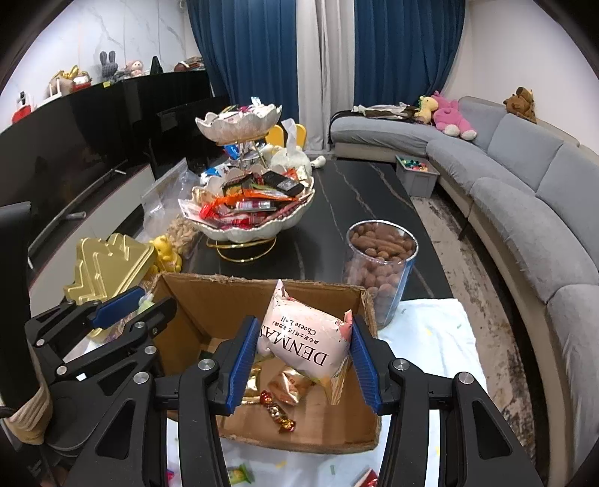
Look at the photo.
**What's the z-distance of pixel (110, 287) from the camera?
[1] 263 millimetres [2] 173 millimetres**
1

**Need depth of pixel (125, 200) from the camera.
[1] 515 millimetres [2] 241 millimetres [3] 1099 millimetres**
3

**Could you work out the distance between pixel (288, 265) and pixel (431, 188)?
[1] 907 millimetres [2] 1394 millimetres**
2

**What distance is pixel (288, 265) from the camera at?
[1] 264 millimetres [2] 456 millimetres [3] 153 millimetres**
2

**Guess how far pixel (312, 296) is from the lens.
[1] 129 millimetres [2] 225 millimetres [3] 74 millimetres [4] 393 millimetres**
2

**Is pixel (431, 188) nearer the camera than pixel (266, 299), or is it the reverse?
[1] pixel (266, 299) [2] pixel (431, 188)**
1

